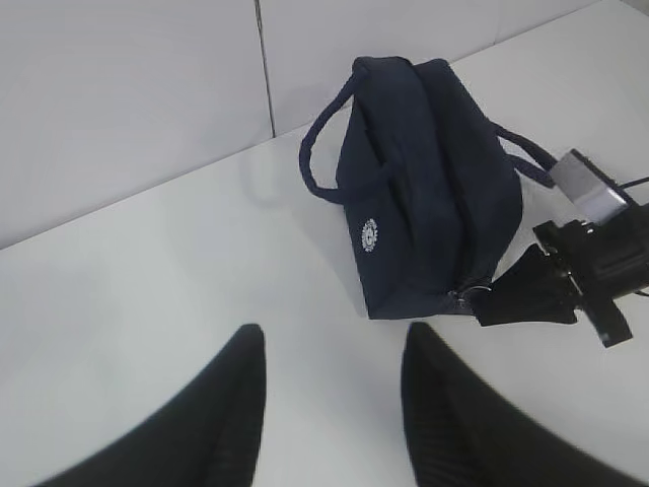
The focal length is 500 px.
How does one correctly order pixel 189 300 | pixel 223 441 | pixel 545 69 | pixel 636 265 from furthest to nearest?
pixel 545 69, pixel 189 300, pixel 636 265, pixel 223 441

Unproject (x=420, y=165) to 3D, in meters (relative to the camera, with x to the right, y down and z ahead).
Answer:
(0.076, -0.049, 0.398)

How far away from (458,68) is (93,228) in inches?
21.60

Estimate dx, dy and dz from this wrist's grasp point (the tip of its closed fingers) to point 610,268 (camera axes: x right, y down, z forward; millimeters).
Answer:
(195, -7, 228)

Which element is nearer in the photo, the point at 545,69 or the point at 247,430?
the point at 247,430

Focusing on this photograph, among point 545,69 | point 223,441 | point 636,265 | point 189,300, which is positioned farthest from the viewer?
point 545,69

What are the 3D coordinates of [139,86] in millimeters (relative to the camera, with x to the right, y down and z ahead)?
(-185, -140, 501)

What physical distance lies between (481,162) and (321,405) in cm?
26.4

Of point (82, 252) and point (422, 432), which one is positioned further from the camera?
point (82, 252)

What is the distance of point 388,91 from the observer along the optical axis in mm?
421

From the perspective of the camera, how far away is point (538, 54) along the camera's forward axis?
760 millimetres

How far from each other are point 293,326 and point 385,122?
0.231m

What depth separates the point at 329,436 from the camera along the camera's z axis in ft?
1.495

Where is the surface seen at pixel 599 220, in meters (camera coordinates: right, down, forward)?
(0.199, -0.005, 0.364)

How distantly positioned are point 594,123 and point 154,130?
0.564m

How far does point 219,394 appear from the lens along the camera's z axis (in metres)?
0.085

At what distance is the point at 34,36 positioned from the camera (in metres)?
0.414

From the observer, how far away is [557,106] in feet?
2.281

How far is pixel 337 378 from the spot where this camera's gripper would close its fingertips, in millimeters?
382

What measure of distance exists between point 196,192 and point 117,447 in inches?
22.39

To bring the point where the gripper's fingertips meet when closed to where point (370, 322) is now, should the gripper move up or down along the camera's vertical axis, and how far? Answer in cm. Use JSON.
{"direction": "down", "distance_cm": 6.3}

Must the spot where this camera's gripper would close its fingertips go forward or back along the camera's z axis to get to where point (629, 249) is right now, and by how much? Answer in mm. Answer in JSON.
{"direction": "forward", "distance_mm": 223}

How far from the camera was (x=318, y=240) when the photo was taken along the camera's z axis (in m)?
0.575

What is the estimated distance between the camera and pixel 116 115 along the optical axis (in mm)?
513

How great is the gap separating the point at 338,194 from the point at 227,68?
0.191 m

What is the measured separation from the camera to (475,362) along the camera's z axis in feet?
1.617

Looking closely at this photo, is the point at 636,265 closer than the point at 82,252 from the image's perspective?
Yes
